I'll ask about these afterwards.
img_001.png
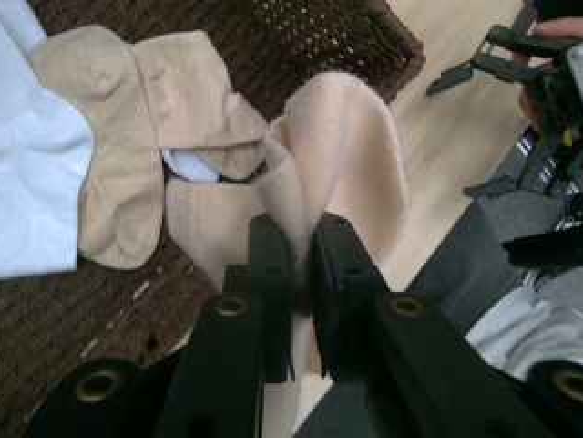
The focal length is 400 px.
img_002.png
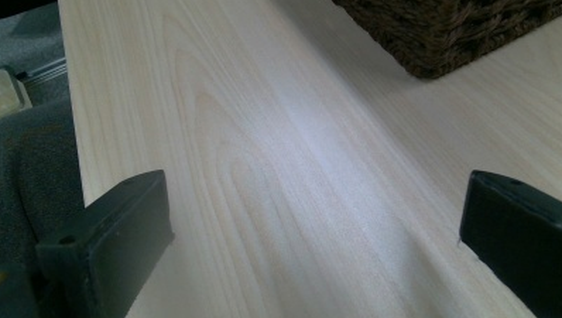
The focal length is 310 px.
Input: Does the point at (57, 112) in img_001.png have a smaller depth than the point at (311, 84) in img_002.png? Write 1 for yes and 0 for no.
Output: 0
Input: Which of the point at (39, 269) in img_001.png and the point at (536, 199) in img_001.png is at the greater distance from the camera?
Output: the point at (536, 199) in img_001.png
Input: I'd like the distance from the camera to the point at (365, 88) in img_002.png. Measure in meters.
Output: approx. 0.162 metres
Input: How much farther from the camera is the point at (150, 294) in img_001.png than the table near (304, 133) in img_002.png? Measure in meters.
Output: 0.100 metres
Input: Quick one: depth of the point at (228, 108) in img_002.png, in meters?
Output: approx. 0.167 metres
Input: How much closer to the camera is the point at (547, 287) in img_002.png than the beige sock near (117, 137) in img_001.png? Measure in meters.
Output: 0.204 metres
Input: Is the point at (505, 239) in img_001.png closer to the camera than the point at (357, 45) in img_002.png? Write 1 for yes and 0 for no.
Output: 0
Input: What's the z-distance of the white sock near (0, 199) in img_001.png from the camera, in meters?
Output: approx. 0.241 metres
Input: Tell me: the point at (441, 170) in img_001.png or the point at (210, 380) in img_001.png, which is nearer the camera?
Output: the point at (210, 380) in img_001.png
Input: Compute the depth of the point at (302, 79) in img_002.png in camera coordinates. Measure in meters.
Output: approx. 0.171 metres
